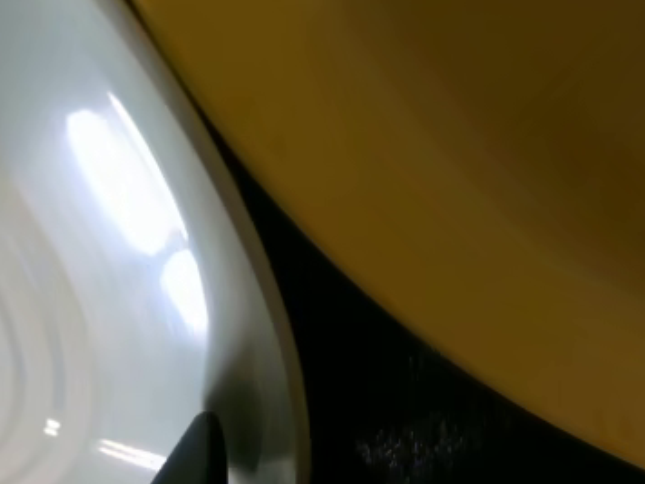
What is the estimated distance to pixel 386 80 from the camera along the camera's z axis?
0.226ft

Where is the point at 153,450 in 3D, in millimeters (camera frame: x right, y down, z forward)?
(-30, 36, 99)

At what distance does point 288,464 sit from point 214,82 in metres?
0.055

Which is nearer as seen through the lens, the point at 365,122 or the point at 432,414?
the point at 365,122

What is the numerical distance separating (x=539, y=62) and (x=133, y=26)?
0.046 m

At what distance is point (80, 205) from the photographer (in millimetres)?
78

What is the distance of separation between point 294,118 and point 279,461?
50 mm

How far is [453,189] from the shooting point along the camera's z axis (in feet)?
0.246

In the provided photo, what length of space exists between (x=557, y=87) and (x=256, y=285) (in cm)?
4.3

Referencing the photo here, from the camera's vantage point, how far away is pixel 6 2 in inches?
2.61

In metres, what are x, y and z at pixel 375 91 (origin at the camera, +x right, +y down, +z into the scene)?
(0.006, -0.017, 0.069)

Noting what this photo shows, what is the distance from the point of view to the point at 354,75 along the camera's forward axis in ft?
0.225

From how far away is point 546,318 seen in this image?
0.081 metres

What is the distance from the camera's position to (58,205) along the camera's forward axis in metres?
0.079

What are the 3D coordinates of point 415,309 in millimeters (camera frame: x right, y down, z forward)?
(12, 9, 80)

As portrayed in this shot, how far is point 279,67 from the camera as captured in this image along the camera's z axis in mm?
68

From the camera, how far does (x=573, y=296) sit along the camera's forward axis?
0.264ft

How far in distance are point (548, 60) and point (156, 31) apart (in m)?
0.044

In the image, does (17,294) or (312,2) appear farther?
(17,294)

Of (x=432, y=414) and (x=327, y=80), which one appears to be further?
(x=432, y=414)

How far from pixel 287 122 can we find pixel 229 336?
3.2cm
